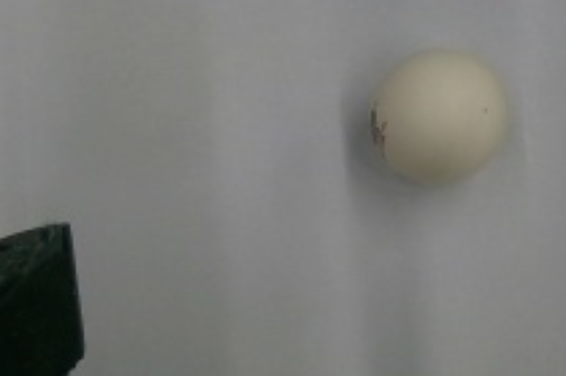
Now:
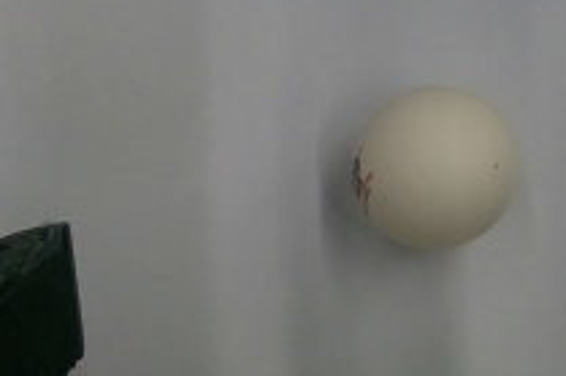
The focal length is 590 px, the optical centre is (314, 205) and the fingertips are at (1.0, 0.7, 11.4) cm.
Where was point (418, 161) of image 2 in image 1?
[422, 110]
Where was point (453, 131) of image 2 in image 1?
[451, 84]
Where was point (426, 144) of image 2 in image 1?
[428, 97]
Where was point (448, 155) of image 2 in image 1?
[446, 104]
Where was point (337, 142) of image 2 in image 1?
[354, 101]
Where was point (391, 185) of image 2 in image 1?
[400, 131]
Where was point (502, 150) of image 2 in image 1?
[494, 99]
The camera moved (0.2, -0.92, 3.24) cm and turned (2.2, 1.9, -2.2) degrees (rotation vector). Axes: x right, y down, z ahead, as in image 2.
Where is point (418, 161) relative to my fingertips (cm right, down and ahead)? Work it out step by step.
Match in image 1: (422, 110)
Lens distortion: small
Without the rotation = (422, 110) rotated by (-2.2, -1.9, 2.2) degrees = (404, 137)
Disparity in y = 137 - 161 = -24 px
Pixels from centre = 137 - 205 = -68 px
Depth = (focal length * move down - pixels from centre * move ahead) / disparity = (590 * (-0.92) - (-68) * 3.24) / (-24) = (-542.8 - (-220.32)) / (-24) = -322.48 / (-24) = 13.4 cm
Right of the camera = (x - centre x) * depth / focal length = (418 - 314) * 13.4 / 590 = 2.4 cm
Down from the camera = (y - centre y) * depth / focal length = (161 - 205) * 13.4 / 590 = -1.0 cm
Offset = (right, down, depth) - fingertips = (2.4, -1.0, 13.4) - (1.0, 0.7, 11.4) = (1.4, -1.7, 2.0) cm
If I closed now, would that point be between the fingertips? no
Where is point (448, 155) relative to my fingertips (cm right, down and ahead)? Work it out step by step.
Match in image 1: (446, 104)
Lens distortion: small
Without the rotation = (446, 104) rotated by (-2.2, -1.9, 2.2) degrees = (428, 132)
Disparity in y = 132 - 155 = -23 px
Pixels from centre = 132 - 205 = -73 px
Depth = (focal length * move down - pixels from centre * move ahead) / disparity = (590 * (-0.92) - (-73) * 3.24) / (-23) = (-542.8 - (-236.52)) / (-23) = -306.28 / (-23) = 13.3 cm
Right of the camera = (x - centre x) * depth / focal length = (448 - 314) * 13.3 / 590 = 3.0 cm
Down from the camera = (y - centre y) * depth / focal length = (155 - 205) * 13.3 / 590 = -1.1 cm
Offset = (right, down, depth) - fingertips = (3.0, -1.1, 13.3) - (1.0, 0.7, 11.4) = (2.0, -1.8, 1.9) cm
If I closed now, would that point be between the fingertips? no
